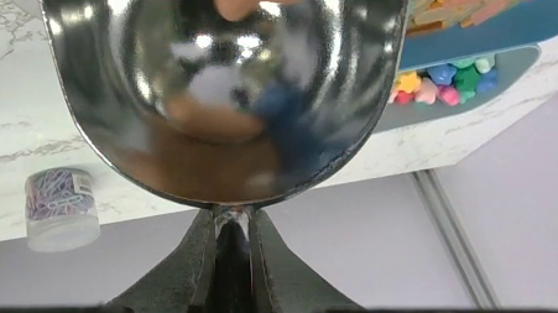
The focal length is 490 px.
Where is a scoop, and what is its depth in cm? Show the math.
Location: (213, 111)
Endpoints: (47, 30), (403, 30)
Size in pixels = 403 - 47 = 356 px
Real size ≈ 8.7 cm
Depth = focal length × real size / size in pixels = 490 × 8.7 / 356 = 12.0 cm
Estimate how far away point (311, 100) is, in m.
0.132
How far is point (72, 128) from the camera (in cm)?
36.0
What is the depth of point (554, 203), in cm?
63.8
